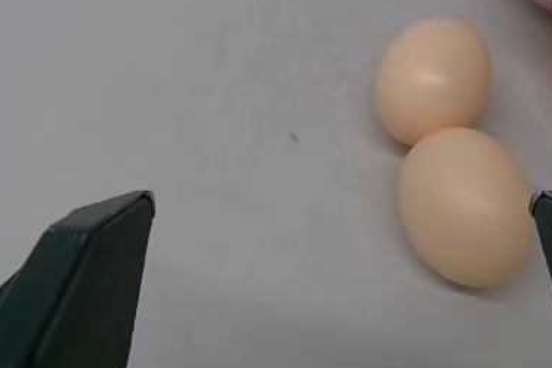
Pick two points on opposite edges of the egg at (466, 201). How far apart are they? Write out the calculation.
True size ≈ 4.7 cm
Opposite edges: (466, 129), (466, 285)
Size in the image = 285 - 129 = 156 px
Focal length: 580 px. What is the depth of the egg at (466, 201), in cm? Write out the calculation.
Depth = focal length × true size / size in the image = 580 × 4.7 / 156 = 17.5 cm
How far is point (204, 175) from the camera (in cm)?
20.0
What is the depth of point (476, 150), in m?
0.170
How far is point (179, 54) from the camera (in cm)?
23.1
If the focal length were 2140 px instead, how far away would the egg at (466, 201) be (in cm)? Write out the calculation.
Depth = focal length × true size / size in the image = 2140 × 4.7 / 156 = 64.5 cm
